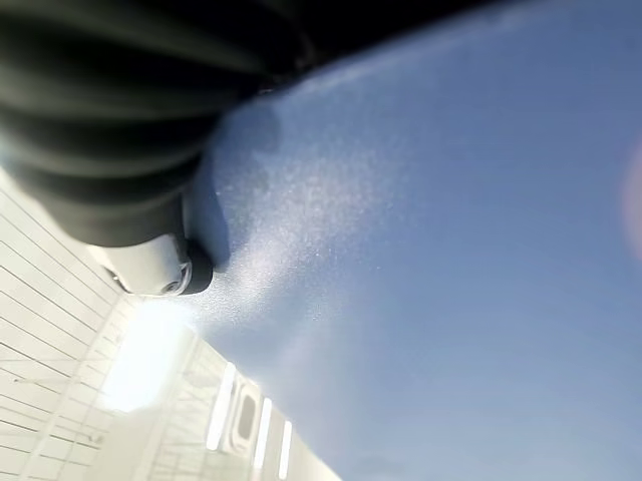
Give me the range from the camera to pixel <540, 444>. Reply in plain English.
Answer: In this image, the depth of pixel <540, 444> is roughly 11.9 centimetres.
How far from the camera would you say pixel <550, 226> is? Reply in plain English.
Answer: In camera coordinates, pixel <550, 226> has a depth of 6.7 centimetres.
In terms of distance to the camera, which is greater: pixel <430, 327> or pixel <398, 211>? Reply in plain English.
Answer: In terms of distance to the camera, between pixel <430, 327> and pixel <398, 211> the larger belongs to pixel <430, 327>.
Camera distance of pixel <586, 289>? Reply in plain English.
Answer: The camera is separated from pixel <586, 289> by 7.2 centimetres.
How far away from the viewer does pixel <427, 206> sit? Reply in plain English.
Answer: The camera sees pixel <427, 206> at a depth of 7.4 centimetres.
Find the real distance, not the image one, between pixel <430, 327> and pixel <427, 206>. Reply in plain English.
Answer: Measured in 3D, the distance from pixel <430, 327> to pixel <427, 206> is 4.2 centimetres.
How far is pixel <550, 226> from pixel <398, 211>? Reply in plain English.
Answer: The distance of pixel <550, 226> from pixel <398, 211> is about 3.1 centimetres.
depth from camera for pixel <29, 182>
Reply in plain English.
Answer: The distance from the camera to pixel <29, 182> is 6.1 centimetres.
